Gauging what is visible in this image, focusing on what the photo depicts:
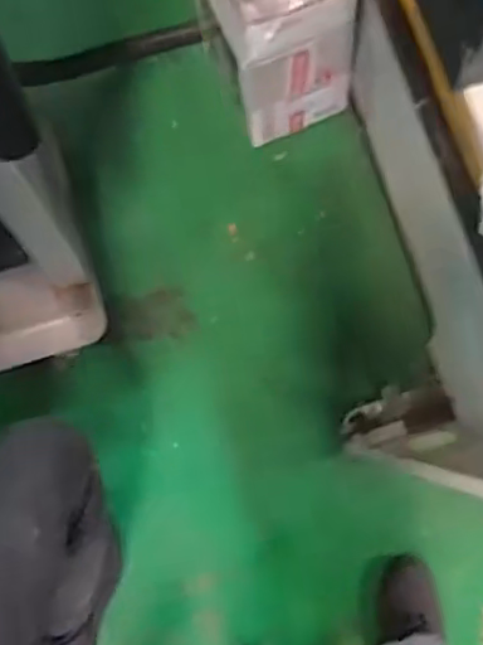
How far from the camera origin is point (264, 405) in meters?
1.459

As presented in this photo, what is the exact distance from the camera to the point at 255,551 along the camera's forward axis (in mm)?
1364

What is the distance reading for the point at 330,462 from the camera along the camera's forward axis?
1402 millimetres

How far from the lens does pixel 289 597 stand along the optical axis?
4.365 feet

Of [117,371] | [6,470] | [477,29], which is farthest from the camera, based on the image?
[117,371]

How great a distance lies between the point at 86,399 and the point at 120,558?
0.305m

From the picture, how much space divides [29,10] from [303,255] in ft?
2.986

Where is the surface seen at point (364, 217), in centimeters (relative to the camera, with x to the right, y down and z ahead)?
(24.3, -20.7, 148.1)

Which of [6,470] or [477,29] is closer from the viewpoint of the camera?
[477,29]

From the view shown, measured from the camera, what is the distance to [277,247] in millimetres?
1512

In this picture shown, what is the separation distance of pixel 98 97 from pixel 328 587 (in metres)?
1.078

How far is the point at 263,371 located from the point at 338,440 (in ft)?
0.661

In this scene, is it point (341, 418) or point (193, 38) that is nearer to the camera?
point (341, 418)

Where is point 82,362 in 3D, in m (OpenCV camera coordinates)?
(-0.306, 0.077, 1.469)

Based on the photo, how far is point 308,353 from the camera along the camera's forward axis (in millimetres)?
1474

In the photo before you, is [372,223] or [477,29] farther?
[372,223]

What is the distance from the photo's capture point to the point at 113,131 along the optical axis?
157.6 centimetres

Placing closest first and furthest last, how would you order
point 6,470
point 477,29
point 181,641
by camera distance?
point 477,29 < point 6,470 < point 181,641

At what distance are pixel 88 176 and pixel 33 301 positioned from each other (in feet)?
1.224

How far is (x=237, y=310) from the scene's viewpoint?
1.504 metres

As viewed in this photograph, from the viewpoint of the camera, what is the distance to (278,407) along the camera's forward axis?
1.454 meters

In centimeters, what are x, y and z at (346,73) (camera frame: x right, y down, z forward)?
(20.4, -47.9, 145.5)

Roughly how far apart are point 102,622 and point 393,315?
77.6 cm
